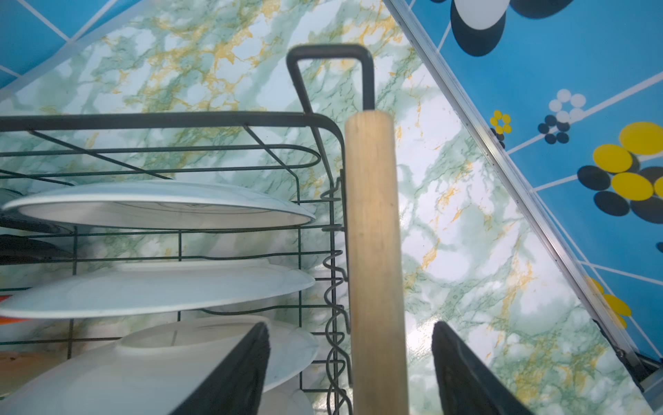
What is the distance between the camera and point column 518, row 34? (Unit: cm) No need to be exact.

24cm

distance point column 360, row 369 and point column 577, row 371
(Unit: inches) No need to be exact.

13in

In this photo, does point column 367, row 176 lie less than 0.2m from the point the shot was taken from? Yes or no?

Yes

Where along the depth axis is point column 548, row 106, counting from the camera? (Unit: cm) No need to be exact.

24cm

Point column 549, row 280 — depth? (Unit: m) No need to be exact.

0.27m

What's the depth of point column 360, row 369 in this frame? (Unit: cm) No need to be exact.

7cm

